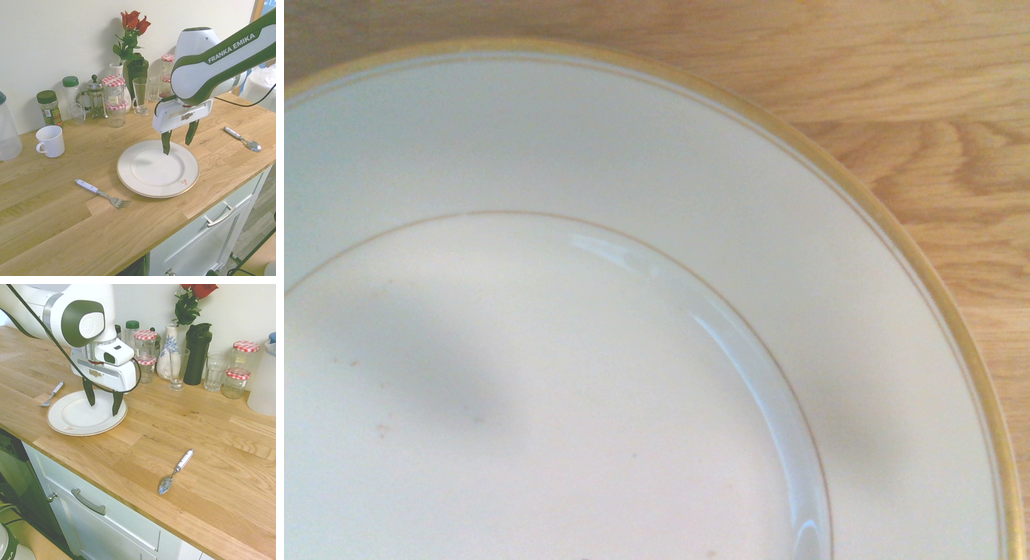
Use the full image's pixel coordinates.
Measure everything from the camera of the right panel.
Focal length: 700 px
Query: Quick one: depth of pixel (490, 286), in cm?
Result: 19.3
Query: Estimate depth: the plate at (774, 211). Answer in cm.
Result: 18.0
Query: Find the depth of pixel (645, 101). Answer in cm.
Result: 17.7
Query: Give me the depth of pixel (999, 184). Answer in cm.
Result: 19.9
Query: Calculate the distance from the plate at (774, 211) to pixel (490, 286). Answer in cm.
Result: 7.9
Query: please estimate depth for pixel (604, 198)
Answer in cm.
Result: 18.6
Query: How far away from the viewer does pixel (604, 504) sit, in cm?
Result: 19.0
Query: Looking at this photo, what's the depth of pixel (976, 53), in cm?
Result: 20.1
